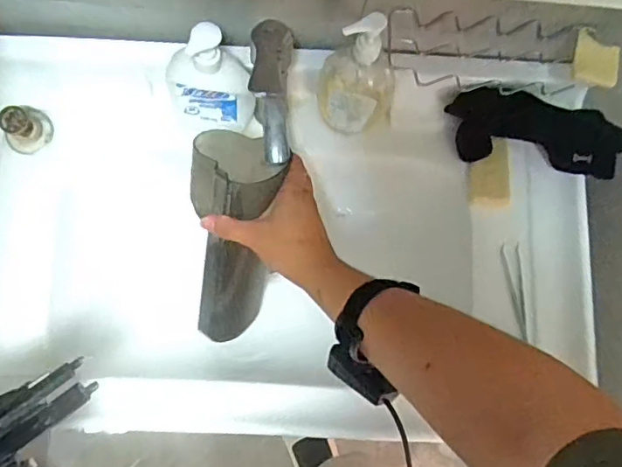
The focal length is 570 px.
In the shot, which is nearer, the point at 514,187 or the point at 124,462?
the point at 514,187

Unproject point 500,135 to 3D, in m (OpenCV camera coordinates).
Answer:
(0.260, -0.134, 0.790)

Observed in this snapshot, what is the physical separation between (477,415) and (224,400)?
0.441 m

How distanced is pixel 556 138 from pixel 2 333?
0.757 meters

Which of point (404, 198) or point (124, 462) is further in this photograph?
point (124, 462)

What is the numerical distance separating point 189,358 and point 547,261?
494 millimetres

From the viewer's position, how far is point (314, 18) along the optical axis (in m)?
0.676

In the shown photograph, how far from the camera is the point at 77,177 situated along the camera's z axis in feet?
2.476

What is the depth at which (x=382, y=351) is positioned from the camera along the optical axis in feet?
1.542

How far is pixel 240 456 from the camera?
4.609 ft

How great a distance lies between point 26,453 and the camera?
4.363ft

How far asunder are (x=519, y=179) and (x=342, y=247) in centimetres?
26.1

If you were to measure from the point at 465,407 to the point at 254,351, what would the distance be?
43.8cm

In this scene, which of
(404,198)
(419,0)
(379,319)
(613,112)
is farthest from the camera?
(613,112)

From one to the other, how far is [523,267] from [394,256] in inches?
6.73

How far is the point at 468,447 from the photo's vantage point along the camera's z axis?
38.9 centimetres

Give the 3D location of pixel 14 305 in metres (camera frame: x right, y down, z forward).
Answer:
(-0.378, 0.092, 0.708)

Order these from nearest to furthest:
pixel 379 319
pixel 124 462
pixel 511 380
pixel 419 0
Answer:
pixel 511 380 → pixel 379 319 → pixel 419 0 → pixel 124 462

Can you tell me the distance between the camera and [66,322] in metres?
0.712

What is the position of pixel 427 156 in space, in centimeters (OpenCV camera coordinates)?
(15.7, -10.3, 76.9)

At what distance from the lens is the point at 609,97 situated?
88.4 centimetres

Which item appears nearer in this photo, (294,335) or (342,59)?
(342,59)

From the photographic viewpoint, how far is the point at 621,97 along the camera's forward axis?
2.848 feet
